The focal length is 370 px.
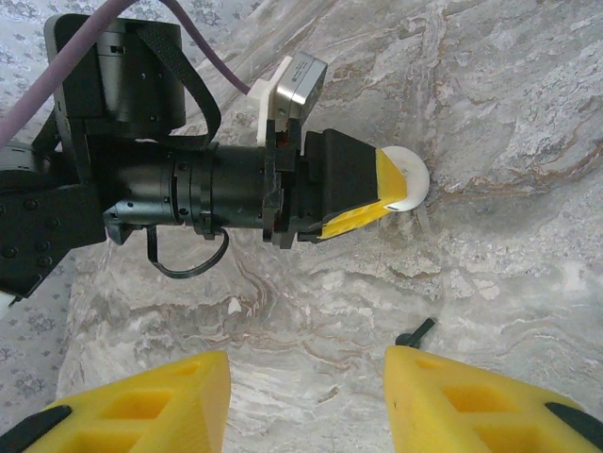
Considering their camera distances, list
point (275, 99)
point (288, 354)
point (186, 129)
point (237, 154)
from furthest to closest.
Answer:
point (186, 129), point (288, 354), point (275, 99), point (237, 154)

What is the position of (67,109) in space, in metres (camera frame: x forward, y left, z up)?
(0.188, 0.122, 0.061)

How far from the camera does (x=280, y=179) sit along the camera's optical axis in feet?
0.684

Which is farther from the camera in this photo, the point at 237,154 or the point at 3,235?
the point at 237,154

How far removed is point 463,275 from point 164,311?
1.279 feet

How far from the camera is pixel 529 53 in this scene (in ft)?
0.829

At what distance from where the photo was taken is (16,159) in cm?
18.5

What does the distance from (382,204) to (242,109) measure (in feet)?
1.011

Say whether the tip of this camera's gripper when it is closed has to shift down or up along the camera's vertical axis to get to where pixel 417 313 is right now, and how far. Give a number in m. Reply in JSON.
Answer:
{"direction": "down", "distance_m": 0.027}

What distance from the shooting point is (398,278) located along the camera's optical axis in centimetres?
27.8

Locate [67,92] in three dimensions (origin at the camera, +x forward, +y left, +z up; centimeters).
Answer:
(18.7, 12.1, 6.9)

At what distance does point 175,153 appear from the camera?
223mm

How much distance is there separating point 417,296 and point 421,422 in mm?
208

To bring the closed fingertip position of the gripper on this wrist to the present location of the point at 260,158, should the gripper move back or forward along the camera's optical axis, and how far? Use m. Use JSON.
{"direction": "forward", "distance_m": 0.132}

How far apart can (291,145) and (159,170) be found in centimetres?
8.0

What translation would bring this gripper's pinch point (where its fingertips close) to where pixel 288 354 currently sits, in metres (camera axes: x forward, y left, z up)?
(0.238, 0.014, -0.079)

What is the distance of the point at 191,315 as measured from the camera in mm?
446

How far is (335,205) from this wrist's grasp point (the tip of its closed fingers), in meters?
0.140

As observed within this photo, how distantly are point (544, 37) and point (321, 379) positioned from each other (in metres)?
0.300

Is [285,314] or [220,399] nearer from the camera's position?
[220,399]

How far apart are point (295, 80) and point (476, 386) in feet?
0.744

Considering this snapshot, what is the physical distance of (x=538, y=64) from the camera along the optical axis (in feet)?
0.809

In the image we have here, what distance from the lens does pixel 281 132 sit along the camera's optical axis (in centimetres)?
22.2

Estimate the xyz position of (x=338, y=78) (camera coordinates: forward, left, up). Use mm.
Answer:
(372, -36, 150)

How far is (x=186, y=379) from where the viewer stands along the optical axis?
0.074 m

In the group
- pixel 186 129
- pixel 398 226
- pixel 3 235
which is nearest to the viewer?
pixel 3 235

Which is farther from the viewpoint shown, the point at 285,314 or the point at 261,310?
the point at 261,310
